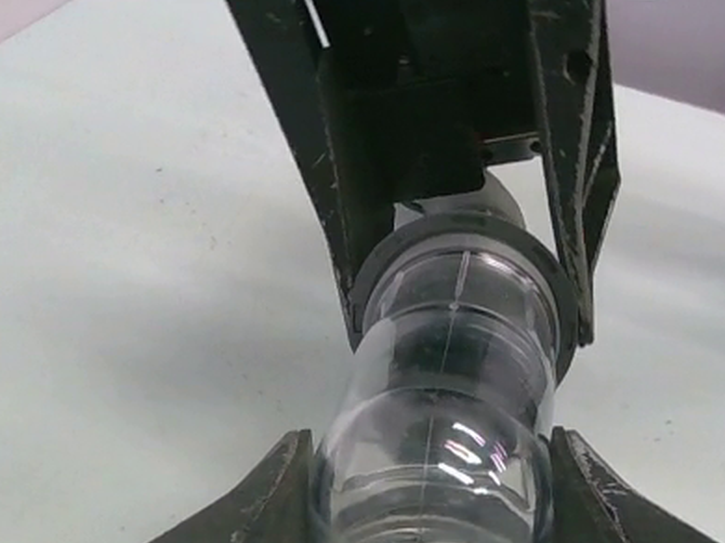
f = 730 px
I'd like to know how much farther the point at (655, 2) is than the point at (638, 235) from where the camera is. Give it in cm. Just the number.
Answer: 16.9
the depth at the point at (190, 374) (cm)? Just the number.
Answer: 45.6
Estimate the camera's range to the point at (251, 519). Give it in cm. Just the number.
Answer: 9.6
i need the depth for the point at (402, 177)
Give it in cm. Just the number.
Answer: 26.4
